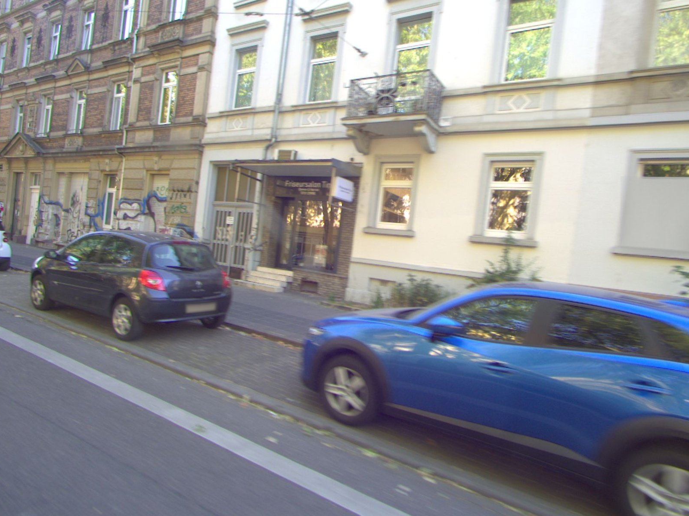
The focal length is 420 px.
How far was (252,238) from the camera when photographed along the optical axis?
528 inches

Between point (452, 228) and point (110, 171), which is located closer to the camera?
point (452, 228)

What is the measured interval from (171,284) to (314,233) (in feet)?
31.7

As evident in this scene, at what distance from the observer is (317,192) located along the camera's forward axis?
12.4m

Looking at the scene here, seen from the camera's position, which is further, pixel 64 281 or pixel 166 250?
pixel 64 281

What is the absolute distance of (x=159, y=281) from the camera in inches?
240

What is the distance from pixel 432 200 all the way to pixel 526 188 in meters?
2.17

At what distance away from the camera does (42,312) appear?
7.50 metres

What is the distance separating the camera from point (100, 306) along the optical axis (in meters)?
6.56

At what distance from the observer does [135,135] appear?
1733 cm

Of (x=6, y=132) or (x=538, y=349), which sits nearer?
(x=538, y=349)

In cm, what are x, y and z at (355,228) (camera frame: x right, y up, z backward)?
(29, 77, -1160)

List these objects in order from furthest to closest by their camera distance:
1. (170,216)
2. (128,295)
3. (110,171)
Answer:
(110,171) > (170,216) > (128,295)

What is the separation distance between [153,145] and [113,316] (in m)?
12.2

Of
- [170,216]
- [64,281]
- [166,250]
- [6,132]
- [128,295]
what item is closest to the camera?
[128,295]

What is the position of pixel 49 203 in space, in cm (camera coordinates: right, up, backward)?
(-1430, 255, -2134)

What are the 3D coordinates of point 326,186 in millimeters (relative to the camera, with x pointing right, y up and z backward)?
(-507, 1953, -12167)

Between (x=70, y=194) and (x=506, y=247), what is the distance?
2038 centimetres

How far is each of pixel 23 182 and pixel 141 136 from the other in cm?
1047

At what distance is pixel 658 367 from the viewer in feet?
8.92

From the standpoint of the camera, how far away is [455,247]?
10080 mm

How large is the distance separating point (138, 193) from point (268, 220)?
6.84 m

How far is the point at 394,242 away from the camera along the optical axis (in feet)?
36.0
